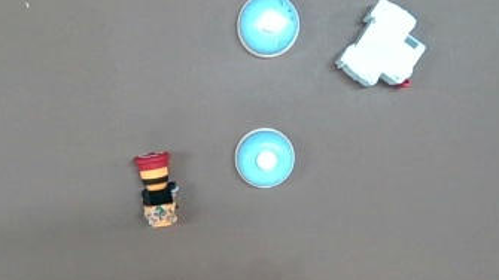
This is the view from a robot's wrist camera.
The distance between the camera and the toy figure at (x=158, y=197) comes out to 60.8 centimetres.
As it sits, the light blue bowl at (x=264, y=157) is 3.3 centimetres tall.
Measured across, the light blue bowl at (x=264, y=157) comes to 6.1 centimetres.
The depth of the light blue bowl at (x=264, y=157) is 59.7 centimetres.
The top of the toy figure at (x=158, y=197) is 3.0 centimetres above the table.
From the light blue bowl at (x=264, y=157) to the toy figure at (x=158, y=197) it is 11.9 centimetres.
